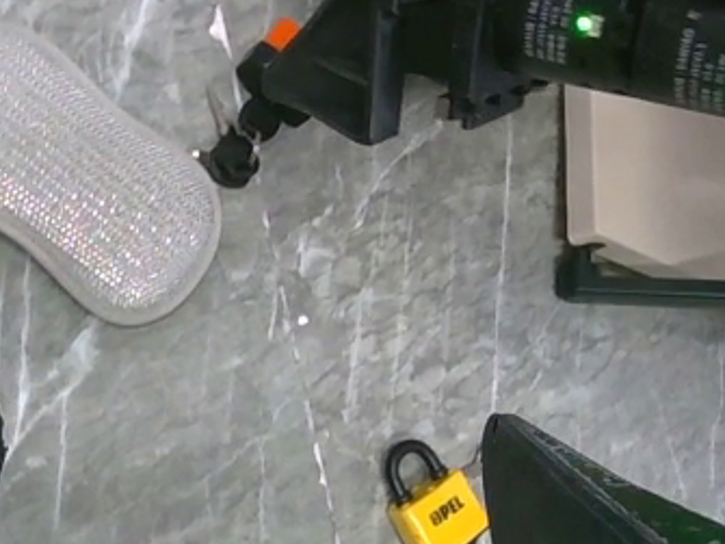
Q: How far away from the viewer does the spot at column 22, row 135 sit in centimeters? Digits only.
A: 36
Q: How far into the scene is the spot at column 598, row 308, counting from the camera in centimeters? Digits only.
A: 59
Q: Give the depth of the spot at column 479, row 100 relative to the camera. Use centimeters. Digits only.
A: 35
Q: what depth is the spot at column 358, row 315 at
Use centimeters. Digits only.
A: 47
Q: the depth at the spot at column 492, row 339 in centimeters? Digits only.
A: 53
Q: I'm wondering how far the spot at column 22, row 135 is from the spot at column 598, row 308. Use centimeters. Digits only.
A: 39
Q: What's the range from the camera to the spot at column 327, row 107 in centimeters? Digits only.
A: 37
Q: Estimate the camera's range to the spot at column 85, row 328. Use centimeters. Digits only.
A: 38
